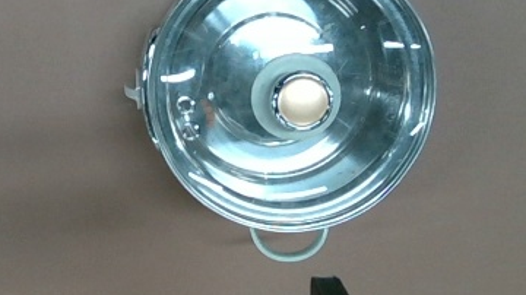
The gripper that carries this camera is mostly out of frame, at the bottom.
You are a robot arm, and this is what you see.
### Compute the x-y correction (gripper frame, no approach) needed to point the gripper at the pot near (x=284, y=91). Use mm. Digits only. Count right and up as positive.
92, 22

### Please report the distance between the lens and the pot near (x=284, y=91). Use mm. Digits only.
433

